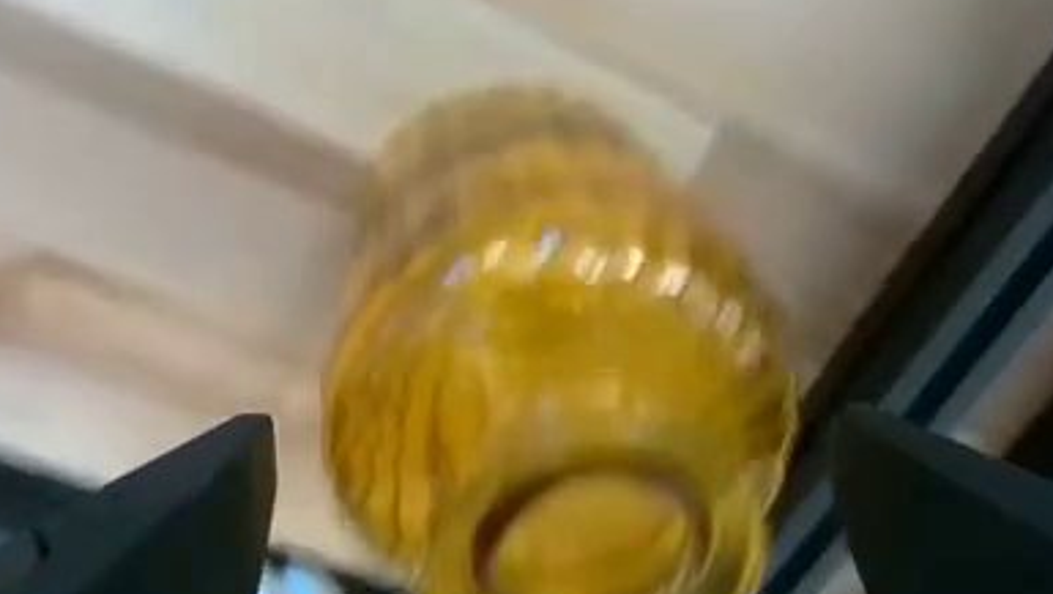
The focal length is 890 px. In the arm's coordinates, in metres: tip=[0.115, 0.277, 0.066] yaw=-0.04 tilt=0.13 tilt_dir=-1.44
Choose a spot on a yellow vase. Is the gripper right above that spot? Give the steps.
Yellow vase: pixel (559, 387)
Where the gripper would land: (559, 447)
Offset right in the image: about -0.002 m
Offset up in the image: about 0.017 m
Image right, in the arm's axes = (cos(yaw), sin(yaw)) = (cos(-0.04), sin(-0.04)) = (0.999, -0.040)
Image up, in the arm's axes = (-sin(yaw), cos(yaw)) = (0.040, 0.999)
Move = offset right * image right + offset up * image up = -0.002 * (0.999, -0.040) + 0.017 * (0.040, 0.999) = (-0.001, 0.017) m
Target = tip + move = (0.115, 0.277) + (-0.001, 0.017) = (0.114, 0.294) m
Length of the move = sqrt((-0.001)^2 + 0.017^2) = 0.017 m
Lined up (within 0.02 m)? 0.017 < 0.02, so yes
